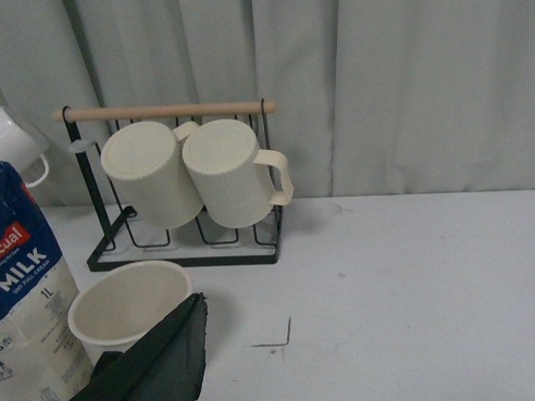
1. Should the hand be moved left or right to match up with the cup @ column 117, row 310?
Left
2. Quick check: fingertips to the cup @ column 117, row 310, along the approach axis, how far?
21.0 cm
